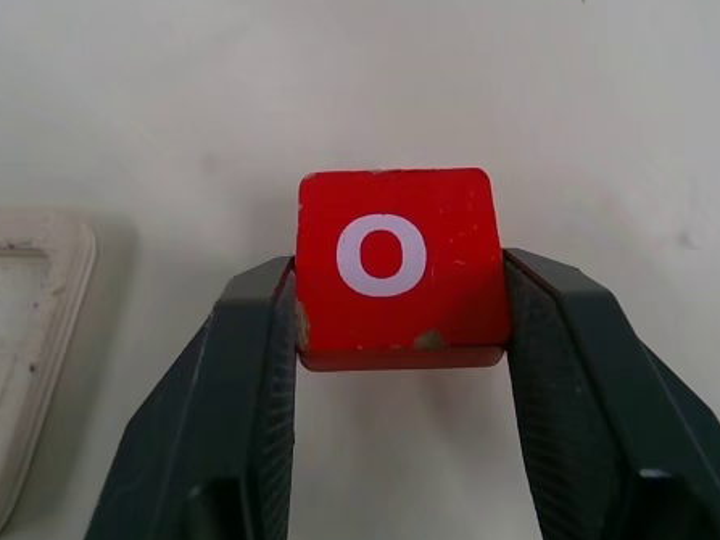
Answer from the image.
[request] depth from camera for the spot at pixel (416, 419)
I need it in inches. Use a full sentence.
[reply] From where the picture was taken, the spot at pixel (416, 419) is about 4.2 in away.
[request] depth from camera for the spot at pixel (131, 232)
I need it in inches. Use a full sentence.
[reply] From where the picture was taken, the spot at pixel (131, 232) is about 5.0 in away.
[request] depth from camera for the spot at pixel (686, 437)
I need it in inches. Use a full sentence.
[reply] From where the picture was taken, the spot at pixel (686, 437) is about 2.4 in away.
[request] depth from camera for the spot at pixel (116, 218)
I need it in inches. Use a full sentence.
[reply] From where the picture was taken, the spot at pixel (116, 218) is about 5.0 in away.
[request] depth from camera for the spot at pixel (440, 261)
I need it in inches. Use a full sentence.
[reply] From where the picture was taken, the spot at pixel (440, 261) is about 3.8 in away.
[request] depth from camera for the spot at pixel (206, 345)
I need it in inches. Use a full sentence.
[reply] From where the picture was taken, the spot at pixel (206, 345) is about 2.8 in away.
